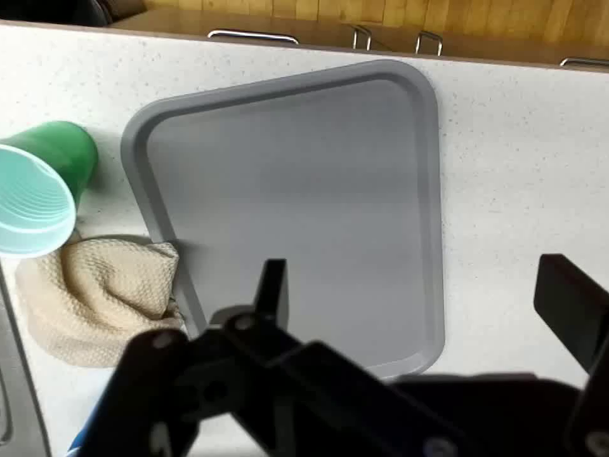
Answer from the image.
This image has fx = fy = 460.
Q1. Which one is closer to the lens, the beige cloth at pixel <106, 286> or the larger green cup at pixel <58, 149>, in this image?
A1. Pretty sure it's the larger green cup.

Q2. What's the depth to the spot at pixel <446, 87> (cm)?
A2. 45.0 centimetres.

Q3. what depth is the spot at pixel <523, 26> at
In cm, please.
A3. Looks like 125.5 centimetres.

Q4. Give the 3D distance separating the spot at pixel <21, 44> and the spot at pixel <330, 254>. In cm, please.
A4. About 35.0 centimetres, straight-line.

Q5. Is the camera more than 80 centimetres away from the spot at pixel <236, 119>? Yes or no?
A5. No.

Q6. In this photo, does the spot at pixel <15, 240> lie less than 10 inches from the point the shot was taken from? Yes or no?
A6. No.

